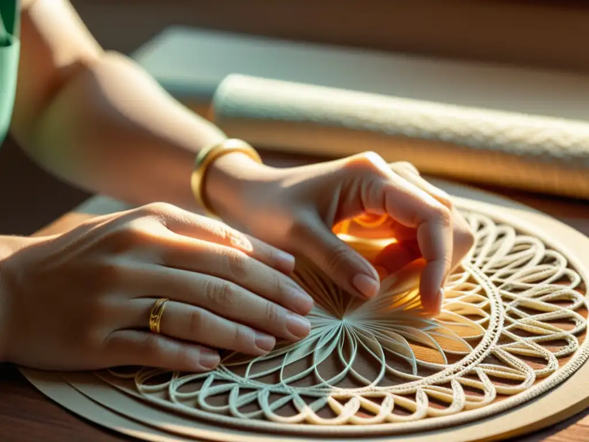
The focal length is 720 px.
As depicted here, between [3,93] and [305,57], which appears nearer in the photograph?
[3,93]

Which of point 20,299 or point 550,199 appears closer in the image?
point 20,299

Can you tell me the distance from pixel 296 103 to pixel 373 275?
1.27 feet

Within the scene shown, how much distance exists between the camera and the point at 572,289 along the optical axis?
0.69m

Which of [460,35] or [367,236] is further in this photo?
[460,35]

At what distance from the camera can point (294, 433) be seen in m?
0.53

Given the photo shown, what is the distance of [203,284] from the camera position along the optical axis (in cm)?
60

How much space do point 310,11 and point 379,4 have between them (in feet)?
0.45

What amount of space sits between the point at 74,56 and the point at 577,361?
27.1 inches

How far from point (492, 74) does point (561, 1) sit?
219 mm

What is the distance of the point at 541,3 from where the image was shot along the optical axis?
50.2 inches

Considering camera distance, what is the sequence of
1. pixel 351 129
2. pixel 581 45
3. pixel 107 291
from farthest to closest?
pixel 581 45
pixel 351 129
pixel 107 291

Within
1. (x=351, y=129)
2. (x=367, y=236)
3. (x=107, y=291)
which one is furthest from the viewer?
(x=351, y=129)

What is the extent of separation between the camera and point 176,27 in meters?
1.39

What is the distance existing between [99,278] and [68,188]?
4.14ft

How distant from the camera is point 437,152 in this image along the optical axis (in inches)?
35.7

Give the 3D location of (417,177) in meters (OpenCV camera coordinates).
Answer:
(0.12, -0.04, 0.73)

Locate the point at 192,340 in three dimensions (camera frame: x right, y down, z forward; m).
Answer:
(-0.08, 0.10, 0.59)

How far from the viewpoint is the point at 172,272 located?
0.60m

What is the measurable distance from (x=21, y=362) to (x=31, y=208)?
1.26 meters

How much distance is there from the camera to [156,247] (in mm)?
605

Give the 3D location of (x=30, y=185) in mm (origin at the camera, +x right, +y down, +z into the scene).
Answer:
(-664, -89, 1814)

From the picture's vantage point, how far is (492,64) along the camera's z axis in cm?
131
